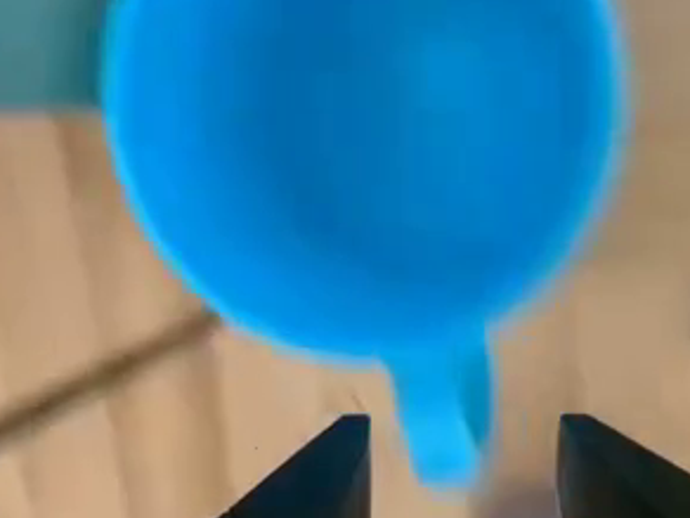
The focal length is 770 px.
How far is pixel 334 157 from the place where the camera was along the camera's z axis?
20.5 cm

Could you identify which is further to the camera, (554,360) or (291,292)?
(554,360)

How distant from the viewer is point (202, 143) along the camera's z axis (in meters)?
0.153

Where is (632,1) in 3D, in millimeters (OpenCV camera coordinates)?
(73, -65, 195)

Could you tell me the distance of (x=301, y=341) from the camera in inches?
5.38

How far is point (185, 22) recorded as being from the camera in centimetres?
14.4

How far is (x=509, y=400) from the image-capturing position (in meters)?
0.268

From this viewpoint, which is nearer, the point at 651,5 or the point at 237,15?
the point at 237,15

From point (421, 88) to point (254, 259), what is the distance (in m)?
0.080

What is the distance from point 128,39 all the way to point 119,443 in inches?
8.75

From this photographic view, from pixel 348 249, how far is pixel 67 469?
21.3cm

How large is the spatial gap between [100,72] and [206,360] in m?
0.159

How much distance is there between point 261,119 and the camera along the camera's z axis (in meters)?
0.178

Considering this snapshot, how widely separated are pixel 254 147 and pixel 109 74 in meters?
0.044

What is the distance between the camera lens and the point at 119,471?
320mm

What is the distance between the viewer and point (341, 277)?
160mm

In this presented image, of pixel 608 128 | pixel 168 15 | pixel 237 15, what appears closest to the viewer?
pixel 608 128

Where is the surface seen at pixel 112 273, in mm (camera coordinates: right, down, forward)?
(-88, 6, 302)

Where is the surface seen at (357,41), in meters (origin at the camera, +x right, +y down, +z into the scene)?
(0.004, -0.056, 0.205)

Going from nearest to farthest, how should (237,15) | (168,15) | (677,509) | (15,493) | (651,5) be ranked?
1. (677,509)
2. (168,15)
3. (237,15)
4. (651,5)
5. (15,493)

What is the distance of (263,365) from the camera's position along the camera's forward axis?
0.292 m

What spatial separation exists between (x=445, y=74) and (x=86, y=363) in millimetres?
192

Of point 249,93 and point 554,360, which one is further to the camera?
point 554,360
